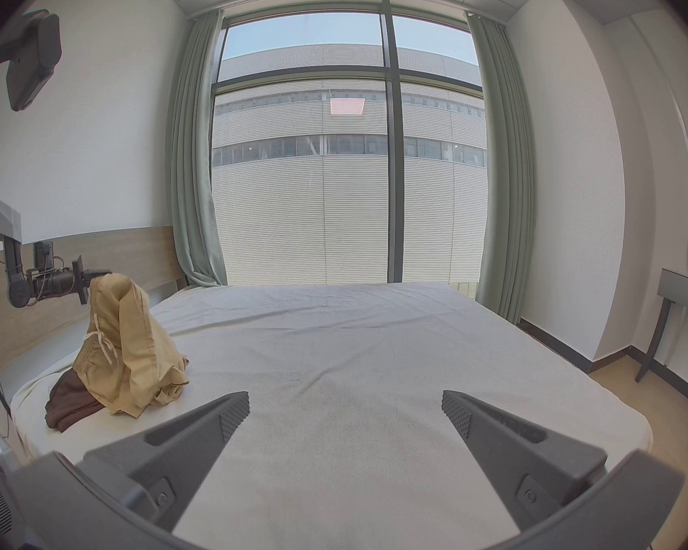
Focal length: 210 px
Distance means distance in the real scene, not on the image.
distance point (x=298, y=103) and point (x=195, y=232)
Somewhere around 1.23m.
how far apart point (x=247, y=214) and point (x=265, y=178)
The distance is about 0.30m.
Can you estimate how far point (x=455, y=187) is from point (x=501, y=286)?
0.82m or so.
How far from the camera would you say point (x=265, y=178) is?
1.43m.
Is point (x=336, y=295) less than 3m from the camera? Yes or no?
Yes
